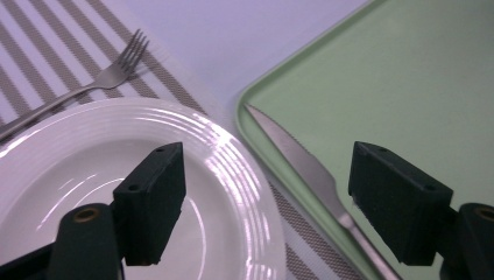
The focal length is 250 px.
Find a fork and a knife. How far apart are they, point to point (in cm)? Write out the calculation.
Fork: pixel (110, 78), depth ~ 24.0 cm
Knife: pixel (309, 168), depth ~ 20.5 cm
Offset across the image ~ 19.8 cm
Depth offset = 24.0 - 20.5 = 3.5 cm
Total distance = sqrt(offset across the image**2 + depth offset**2) = sqrt(19.8**2 + 3.5**2) = 20.1 cm
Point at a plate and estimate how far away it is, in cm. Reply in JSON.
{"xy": [69, 160], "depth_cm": 18.3}
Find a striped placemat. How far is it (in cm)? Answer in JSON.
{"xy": [64, 37], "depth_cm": 25.8}
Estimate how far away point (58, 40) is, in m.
0.257
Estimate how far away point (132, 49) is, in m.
0.251
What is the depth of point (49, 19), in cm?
26.7
